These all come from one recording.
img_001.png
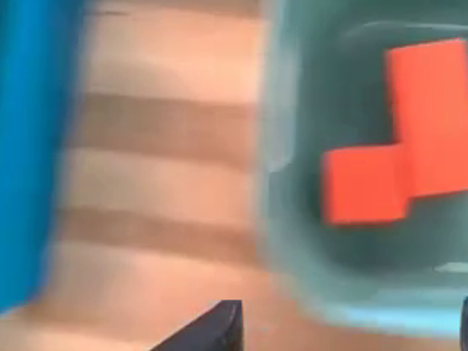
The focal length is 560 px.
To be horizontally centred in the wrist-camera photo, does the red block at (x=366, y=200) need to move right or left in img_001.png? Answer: Left.
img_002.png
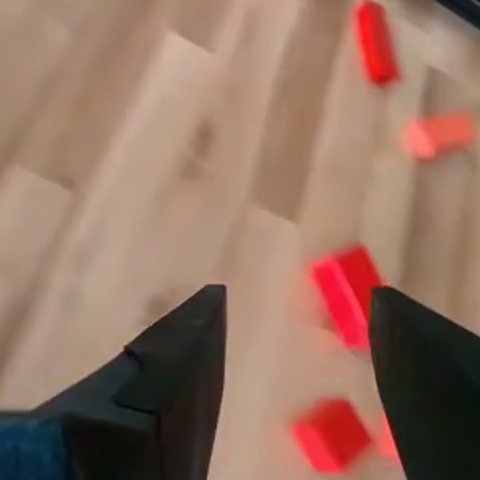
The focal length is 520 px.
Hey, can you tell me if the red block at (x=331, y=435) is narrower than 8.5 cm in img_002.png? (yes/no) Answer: Yes.
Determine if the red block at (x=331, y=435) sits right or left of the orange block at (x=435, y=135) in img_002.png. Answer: Left.
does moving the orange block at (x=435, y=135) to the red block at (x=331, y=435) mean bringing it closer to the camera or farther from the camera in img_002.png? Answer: Closer.
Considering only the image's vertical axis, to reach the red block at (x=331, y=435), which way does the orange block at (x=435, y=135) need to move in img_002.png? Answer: Down.
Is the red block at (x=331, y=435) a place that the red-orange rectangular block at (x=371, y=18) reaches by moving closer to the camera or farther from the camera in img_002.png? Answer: Closer.
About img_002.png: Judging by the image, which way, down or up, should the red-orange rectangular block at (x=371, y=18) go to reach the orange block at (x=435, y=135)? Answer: Down.
